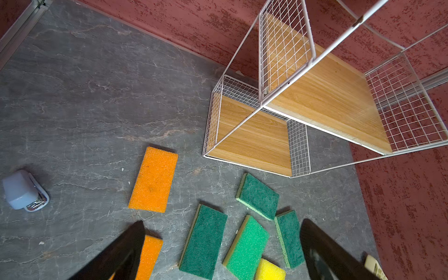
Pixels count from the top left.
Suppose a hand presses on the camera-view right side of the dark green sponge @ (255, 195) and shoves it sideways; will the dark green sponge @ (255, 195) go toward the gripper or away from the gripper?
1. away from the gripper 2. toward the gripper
2
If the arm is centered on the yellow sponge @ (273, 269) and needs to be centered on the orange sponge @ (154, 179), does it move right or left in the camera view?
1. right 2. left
2
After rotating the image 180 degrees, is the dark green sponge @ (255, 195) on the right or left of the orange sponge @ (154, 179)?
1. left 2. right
1
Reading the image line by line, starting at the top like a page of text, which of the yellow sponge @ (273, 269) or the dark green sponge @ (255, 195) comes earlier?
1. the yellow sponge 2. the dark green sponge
2
